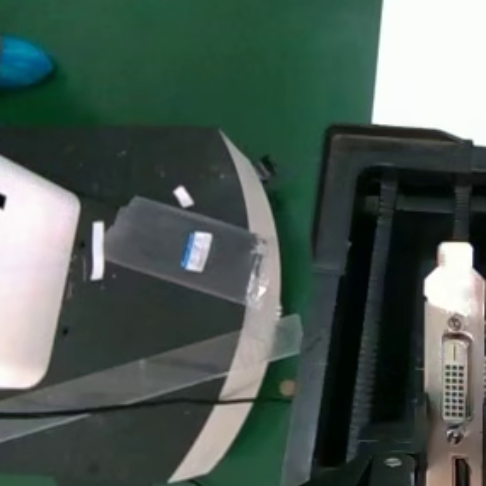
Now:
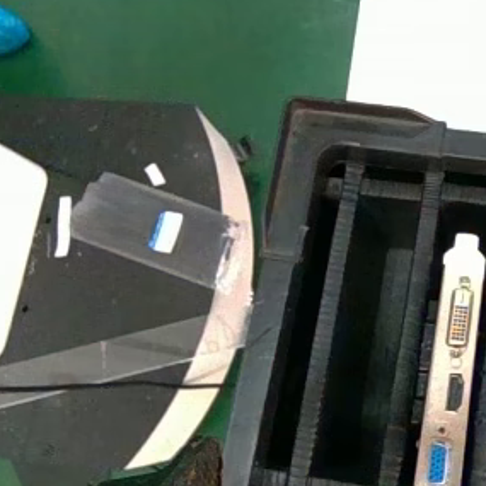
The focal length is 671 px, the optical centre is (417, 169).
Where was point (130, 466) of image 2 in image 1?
[172, 480]
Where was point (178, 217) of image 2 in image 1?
[207, 237]
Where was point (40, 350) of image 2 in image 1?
[81, 370]
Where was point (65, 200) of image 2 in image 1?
[98, 225]
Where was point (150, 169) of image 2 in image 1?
[179, 191]
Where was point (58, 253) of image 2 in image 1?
[94, 276]
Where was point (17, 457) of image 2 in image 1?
[64, 475]
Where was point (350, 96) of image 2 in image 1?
[377, 116]
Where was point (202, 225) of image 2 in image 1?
[231, 244]
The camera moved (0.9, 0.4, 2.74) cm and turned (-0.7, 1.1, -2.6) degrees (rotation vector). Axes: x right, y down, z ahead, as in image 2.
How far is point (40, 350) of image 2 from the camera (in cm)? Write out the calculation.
In image 1: (81, 370)
Lens distortion: too large to triangulate
Depth ≈ 87.9 cm
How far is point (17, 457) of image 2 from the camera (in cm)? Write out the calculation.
In image 1: (64, 475)
Lens distortion: too large to triangulate
Depth ≈ 84.7 cm
